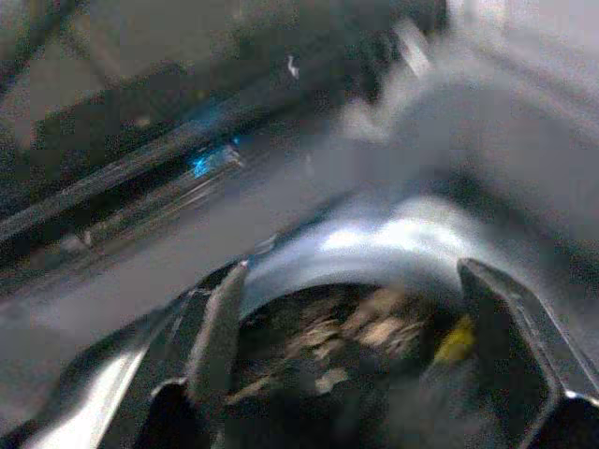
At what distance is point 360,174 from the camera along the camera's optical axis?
11.21 inches

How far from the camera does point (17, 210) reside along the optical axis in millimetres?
202

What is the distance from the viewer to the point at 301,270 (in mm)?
383

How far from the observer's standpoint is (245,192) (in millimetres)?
248

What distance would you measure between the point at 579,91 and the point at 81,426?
0.37m

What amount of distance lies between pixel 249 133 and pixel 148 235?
0.09m

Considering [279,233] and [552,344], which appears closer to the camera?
[552,344]

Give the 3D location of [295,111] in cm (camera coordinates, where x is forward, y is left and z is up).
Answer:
(24.6, 0.5, 7.2)

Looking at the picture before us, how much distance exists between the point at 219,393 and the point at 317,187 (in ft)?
0.68

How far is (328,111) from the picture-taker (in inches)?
9.79

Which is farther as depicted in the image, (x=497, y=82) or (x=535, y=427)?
(x=497, y=82)

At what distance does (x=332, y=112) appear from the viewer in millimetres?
249

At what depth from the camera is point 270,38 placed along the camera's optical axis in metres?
0.23

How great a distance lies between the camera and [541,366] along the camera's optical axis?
0.07 m

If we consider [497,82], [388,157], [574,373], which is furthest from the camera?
[388,157]

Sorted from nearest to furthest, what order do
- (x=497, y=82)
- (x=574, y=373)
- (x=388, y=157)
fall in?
(x=574, y=373) < (x=497, y=82) < (x=388, y=157)

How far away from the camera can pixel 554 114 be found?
20.4cm

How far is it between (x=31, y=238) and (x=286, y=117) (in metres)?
0.16

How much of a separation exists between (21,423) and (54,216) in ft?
0.45

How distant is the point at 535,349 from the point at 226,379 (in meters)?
0.07

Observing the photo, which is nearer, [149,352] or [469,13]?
[149,352]

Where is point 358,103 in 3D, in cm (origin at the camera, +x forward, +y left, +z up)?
(24.7, -3.6, 7.8)

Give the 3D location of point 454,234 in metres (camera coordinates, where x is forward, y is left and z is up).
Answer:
(0.316, -0.125, -0.009)
